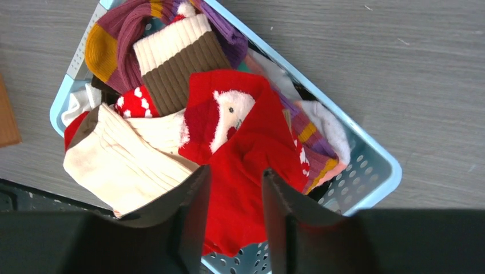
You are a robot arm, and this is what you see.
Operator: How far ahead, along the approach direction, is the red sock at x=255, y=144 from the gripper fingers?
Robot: 2.7 cm
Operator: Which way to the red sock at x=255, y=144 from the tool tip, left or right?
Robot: Right
